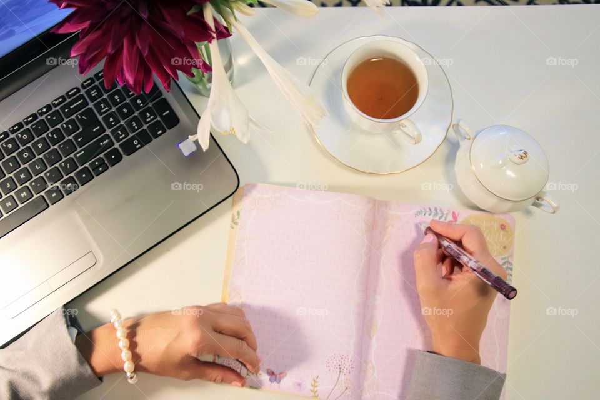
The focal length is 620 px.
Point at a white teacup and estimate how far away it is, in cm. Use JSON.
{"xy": [397, 55], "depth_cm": 64.1}
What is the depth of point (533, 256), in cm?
68.5
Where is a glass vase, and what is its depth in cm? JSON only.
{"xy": [207, 57], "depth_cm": 62.1}
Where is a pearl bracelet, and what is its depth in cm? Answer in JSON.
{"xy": [124, 347], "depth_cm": 64.1}
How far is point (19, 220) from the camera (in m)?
0.635
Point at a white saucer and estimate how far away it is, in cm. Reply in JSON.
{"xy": [380, 144], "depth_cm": 68.3}
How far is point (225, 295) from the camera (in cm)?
67.6
